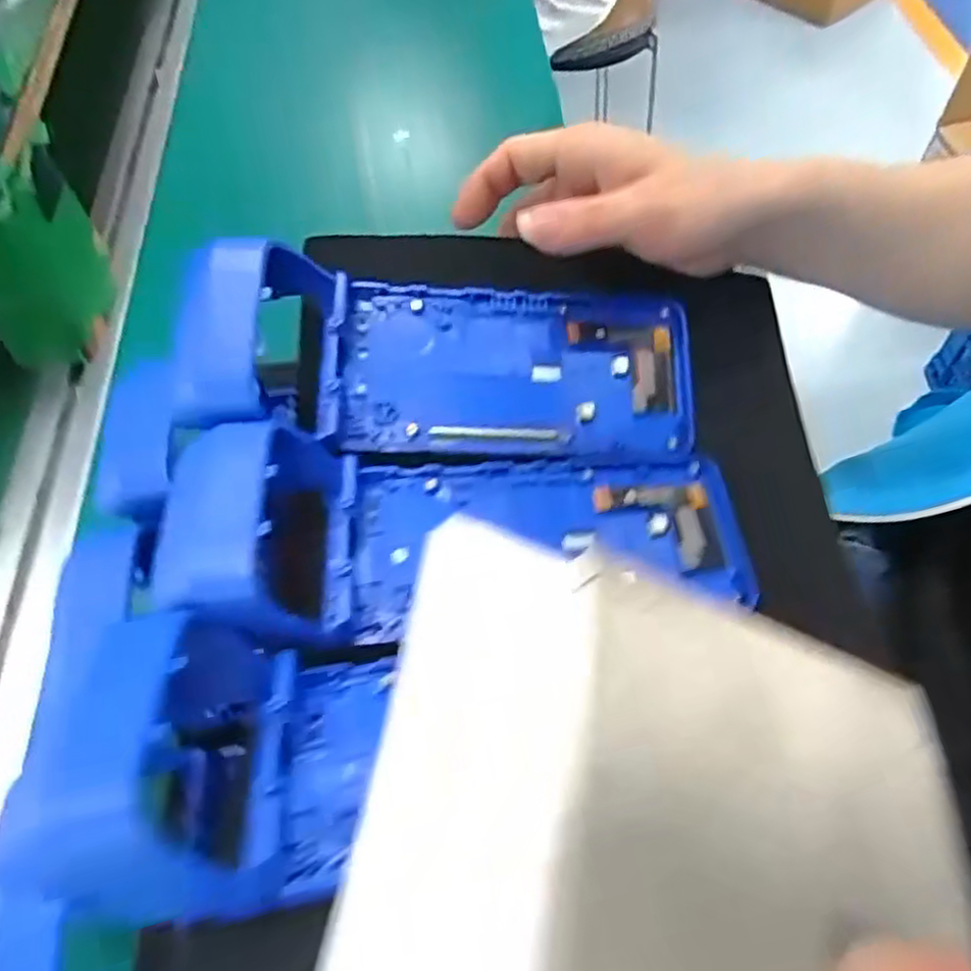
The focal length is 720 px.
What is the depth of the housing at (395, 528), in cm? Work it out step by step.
Opposite edges: (159, 528), (755, 581)
True size ≈ 23.9 cm
Size in the image = √((755 − 159)² + (581 − 528)²) = 598 px
Depth = focal length × true size / size in the image = 720 × 23.9 / 598 = 28.8 cm
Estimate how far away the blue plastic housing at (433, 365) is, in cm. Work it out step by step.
Opposite edges: (177, 328), (691, 402)
True size ≈ 23.5 cm
Size in the image = √((691 − 177)² + (402 − 328)²) = 519 px
Depth = focal length × true size / size in the image = 720 × 23.5 / 519 = 32.6 cm
